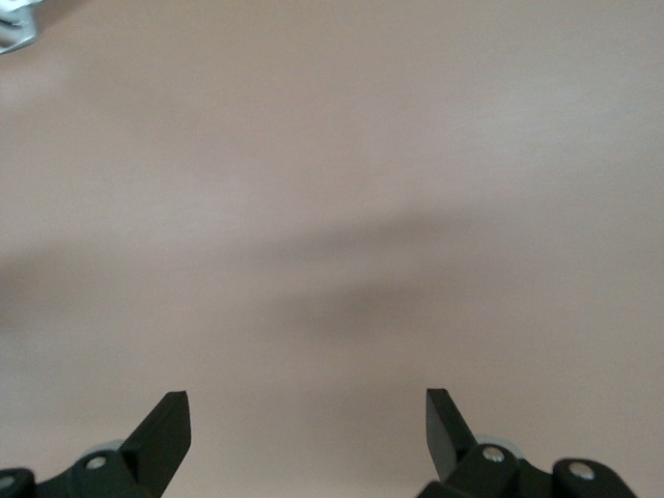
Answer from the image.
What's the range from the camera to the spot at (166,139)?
48.4 centimeters
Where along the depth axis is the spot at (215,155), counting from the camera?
46.8 centimeters
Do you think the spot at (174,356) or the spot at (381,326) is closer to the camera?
The spot at (381,326)
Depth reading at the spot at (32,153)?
53.4 centimeters
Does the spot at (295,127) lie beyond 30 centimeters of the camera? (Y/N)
Y
